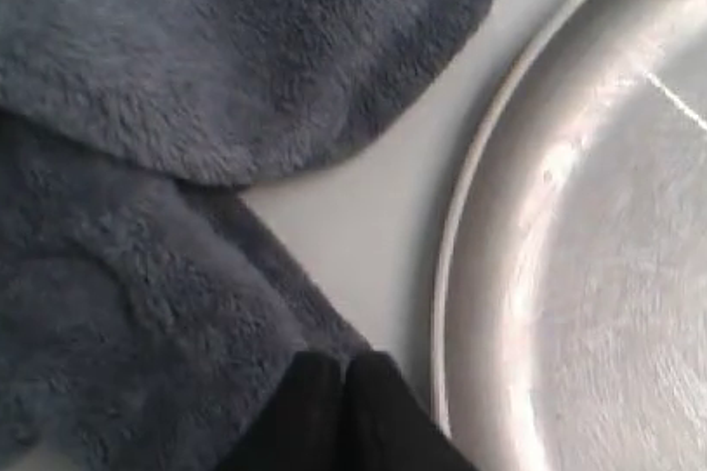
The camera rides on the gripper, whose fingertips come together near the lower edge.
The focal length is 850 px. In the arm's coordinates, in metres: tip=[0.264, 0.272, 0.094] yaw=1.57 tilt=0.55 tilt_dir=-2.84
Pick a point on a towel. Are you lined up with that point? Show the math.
Towel: pixel (35, 98)
Where the gripper would land: (401, 416)
Offset right in the picture: about -0.070 m
Offset up in the picture: about 0.066 m
Picture right, in the arm's axes = (cos(yaw), sin(yaw)) = (cos(1.57), sin(1.57)) = (0.001, 1.000)
Picture up, in the arm's axes = (-sin(yaw), cos(yaw)) = (-1.000, 0.001)
Move = offset right * picture right + offset up * picture up = -0.070 * (0.001, 1.000) + 0.066 * (-1.000, 0.001) = (-0.066, -0.070) m
Goal = tip + move = (0.264, 0.272) + (-0.066, -0.070) = (0.198, 0.202) m
Length of the move = sqrt((-0.066)^2 + (-0.070)^2) = 0.096 m
Lined up (within 0.02 m)? 0.096 >= 0.02, so no
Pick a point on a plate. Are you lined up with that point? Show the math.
Plate: pixel (680, 270)
Where the gripper would land: (401, 416)
Offset right in the picture: about 0.071 m
Offset up in the picture: about 0.038 m
Picture right, in the arm's axes = (cos(yaw), sin(yaw)) = (cos(1.57), sin(1.57)) = (0.001, 1.000)
Picture up, in the arm's axes = (-sin(yaw), cos(yaw)) = (-1.000, 0.001)
Move = offset right * picture right + offset up * picture up = 0.071 * (0.001, 1.000) + 0.038 * (-1.000, 0.001) = (-0.038, 0.071) m
Goal = tip + move = (0.264, 0.272) + (-0.038, 0.071) = (0.226, 0.343) m
Length of the move = sqrt((-0.038)^2 + 0.071^2) = 0.081 m
Lined up (within 0.02 m)? 0.081 >= 0.02, so no
